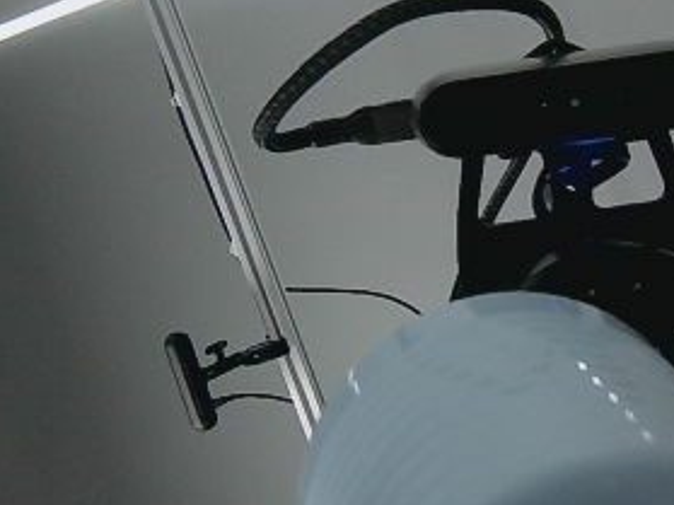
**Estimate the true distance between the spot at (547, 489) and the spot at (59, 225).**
2.585 m

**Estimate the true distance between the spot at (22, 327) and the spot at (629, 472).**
2.688 m

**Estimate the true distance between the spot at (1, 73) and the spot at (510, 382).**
2.591 m

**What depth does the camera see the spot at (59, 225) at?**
2.632 m

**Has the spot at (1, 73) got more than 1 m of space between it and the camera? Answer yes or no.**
yes

